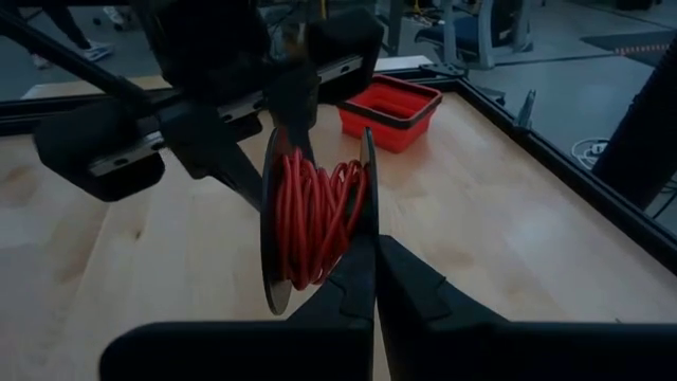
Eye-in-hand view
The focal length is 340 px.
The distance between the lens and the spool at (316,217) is 11.3 cm.
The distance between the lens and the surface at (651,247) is 32.9 cm.
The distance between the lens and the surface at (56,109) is 49.3 cm.
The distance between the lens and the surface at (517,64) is 294.3 cm.
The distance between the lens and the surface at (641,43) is 316.6 cm.
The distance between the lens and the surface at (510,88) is 256.4 cm.
